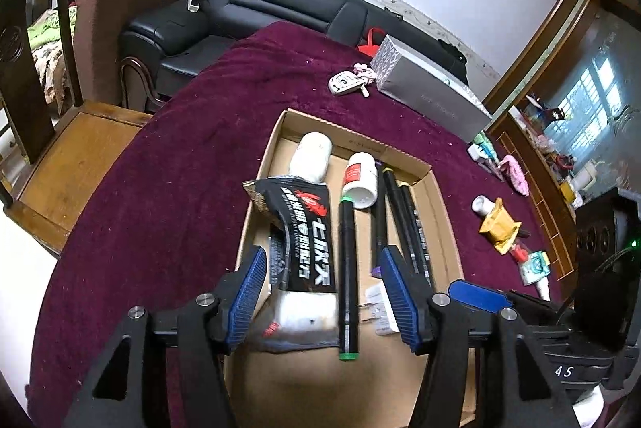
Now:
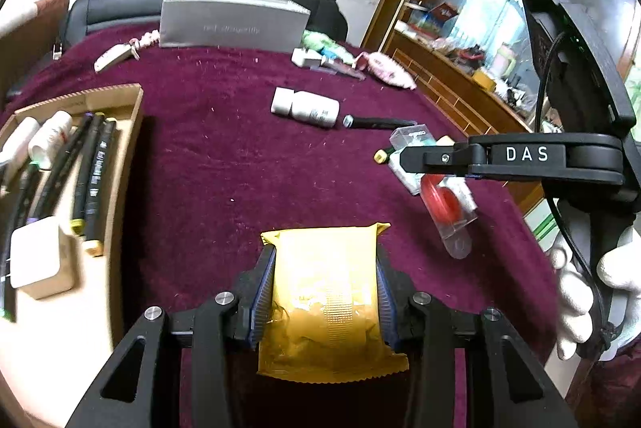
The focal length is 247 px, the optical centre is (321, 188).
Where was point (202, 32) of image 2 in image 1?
[418, 99]
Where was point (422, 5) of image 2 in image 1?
[539, 102]
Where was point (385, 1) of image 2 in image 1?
[505, 80]
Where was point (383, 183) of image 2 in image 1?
[516, 277]
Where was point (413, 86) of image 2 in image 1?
[527, 193]
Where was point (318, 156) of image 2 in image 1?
[496, 252]
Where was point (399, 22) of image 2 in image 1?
[513, 107]
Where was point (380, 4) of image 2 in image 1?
[500, 82]
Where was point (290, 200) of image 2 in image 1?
[490, 280]
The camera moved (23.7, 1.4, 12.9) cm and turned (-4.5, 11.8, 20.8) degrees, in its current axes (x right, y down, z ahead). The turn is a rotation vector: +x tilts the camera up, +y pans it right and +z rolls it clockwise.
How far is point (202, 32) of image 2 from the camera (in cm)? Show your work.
Same point in image 1: (418, 99)
Lens distortion: too large to triangulate
Estimated depth ≈ 34.3 cm
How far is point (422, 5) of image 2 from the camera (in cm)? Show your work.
Same point in image 1: (539, 102)
Lens distortion: too large to triangulate
Estimated depth ≈ 93.4 cm
